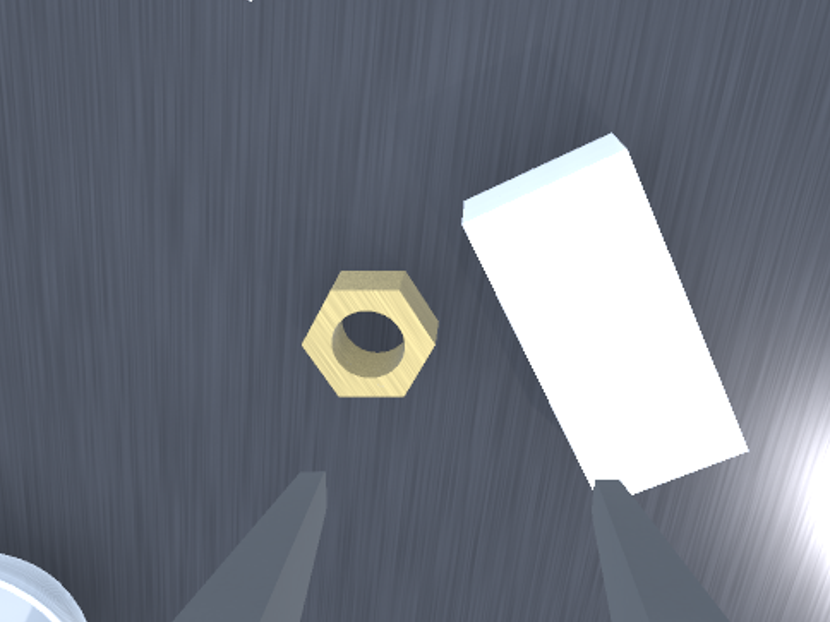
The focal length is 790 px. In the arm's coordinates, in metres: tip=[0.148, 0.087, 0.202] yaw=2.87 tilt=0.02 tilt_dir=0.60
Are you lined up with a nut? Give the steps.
Nut: pixel (359, 362)
Spot straight below the gripper: (472, 255)
Gap right in the picture: about -0.039 m
Gap up in the picture: about -0.037 m
Picture right, in the arm's axes = (cos(yaw), sin(yaw)) = (cos(2.87), sin(2.87)) = (-0.963, 0.268)
Picture up, in the arm's axes = (-sin(yaw), cos(yaw)) = (-0.268, -0.963)
Move = gap right * picture right + gap up * picture up = -0.039 * (-0.963, 0.268) + (-0.037) * (-0.268, -0.963) = (0.047, 0.025) m
Target = tip + move = (0.148, 0.087) + (0.047, 0.025) = (0.195, 0.112) m
Length of the move = sqrt(0.047^2 + 0.025^2) = 0.053 m
Lined up (within 0.02 m)? 0.053 >= 0.02, so no
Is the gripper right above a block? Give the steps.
Block: pixel (604, 317)
Spot straight below the gripper: (472, 255)
Gap right in the picture: about 0.042 m
Gap up in the picture: about -0.010 m
Picture right, in the arm's axes = (cos(yaw), sin(yaw)) = (cos(2.87), sin(2.87)) = (-0.963, 0.268)
Picture up, in the arm's axes = (-sin(yaw), cos(yaw)) = (-0.268, -0.963)
Move = gap right * picture right + gap up * picture up = 0.042 * (-0.963, 0.268) + (-0.010) * (-0.268, -0.963) = (-0.038, 0.021) m
Target = tip + move = (0.148, 0.087) + (-0.038, 0.021) = (0.110, 0.108) m
Length of the move = sqrt((-0.038)^2 + 0.021^2) = 0.043 m
Lined up (within 0.02 m)? 0.043 >= 0.02, so no
